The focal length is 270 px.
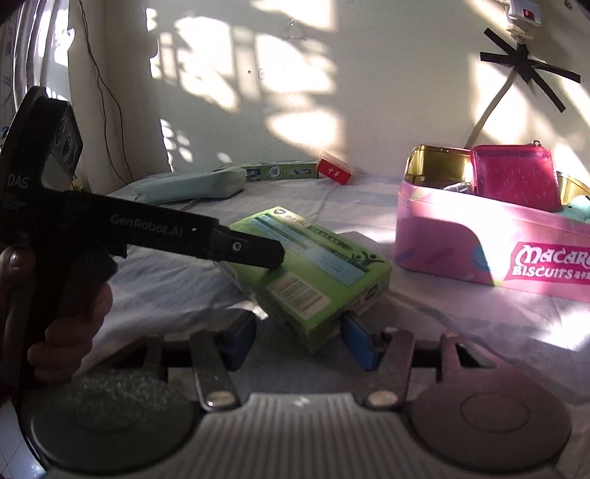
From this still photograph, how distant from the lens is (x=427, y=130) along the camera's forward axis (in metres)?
0.430

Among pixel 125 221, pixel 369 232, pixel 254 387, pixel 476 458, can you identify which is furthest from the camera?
pixel 369 232

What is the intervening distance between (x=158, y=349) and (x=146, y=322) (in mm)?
143

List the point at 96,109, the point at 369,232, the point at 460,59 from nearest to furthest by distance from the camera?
the point at 369,232
the point at 460,59
the point at 96,109

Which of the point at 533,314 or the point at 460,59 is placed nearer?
the point at 533,314

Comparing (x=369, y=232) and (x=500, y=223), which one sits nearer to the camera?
(x=500, y=223)

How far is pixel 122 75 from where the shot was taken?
1.867 feet

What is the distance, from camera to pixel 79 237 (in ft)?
0.307

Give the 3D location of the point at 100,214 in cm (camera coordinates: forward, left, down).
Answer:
(9.5, 8.8, -1.7)

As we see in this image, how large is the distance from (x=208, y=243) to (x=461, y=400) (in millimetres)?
118

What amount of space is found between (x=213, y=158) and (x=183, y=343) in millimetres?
634

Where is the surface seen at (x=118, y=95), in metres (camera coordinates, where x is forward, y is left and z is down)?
(0.612, 0.575, -0.496)

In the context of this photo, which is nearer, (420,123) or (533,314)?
(533,314)

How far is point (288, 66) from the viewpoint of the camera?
453 mm

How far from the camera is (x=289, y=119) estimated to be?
51.6cm

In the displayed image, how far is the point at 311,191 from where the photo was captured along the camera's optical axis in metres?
0.419

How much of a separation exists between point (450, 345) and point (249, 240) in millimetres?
110

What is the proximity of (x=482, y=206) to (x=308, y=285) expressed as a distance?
138mm

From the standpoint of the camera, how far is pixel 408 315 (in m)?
0.177

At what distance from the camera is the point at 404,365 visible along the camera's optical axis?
0.228 feet

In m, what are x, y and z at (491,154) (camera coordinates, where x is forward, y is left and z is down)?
(0.222, -0.197, -0.103)

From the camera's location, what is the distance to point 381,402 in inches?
2.12

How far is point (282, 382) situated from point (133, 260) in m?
0.235
